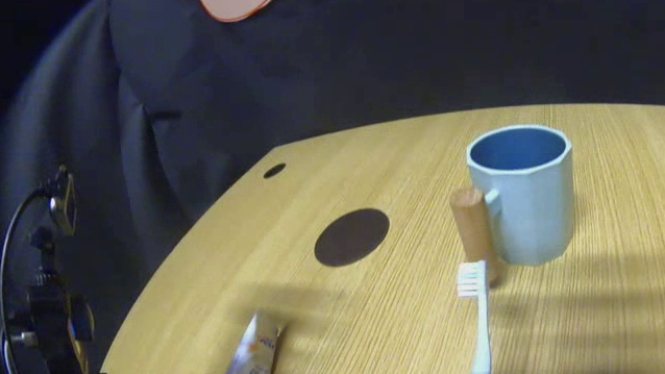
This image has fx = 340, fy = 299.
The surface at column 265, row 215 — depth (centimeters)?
The camera is 54.6 centimeters from the surface at column 265, row 215.
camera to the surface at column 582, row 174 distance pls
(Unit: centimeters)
The surface at column 582, row 174 sits about 28.7 centimeters away.
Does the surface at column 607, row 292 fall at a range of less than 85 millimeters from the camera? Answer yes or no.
no
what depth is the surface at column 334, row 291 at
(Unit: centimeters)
30.5 centimeters from the camera.
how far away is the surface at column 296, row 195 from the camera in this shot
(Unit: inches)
Looks like 21.7 inches.
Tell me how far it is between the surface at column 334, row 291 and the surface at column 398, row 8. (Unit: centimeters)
49.8 centimeters or so.
